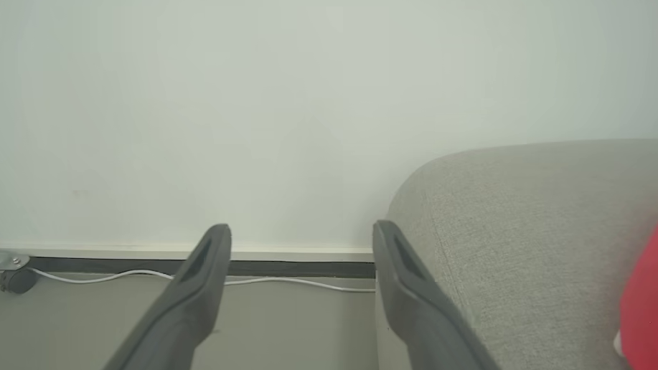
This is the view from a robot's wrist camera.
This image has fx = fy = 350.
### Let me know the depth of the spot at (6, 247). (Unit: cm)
About 74.9 cm

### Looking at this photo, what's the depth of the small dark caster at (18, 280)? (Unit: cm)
About 71.4 cm

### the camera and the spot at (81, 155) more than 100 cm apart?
No

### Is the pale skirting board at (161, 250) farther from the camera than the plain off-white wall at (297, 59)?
Yes

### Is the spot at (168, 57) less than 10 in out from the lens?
No

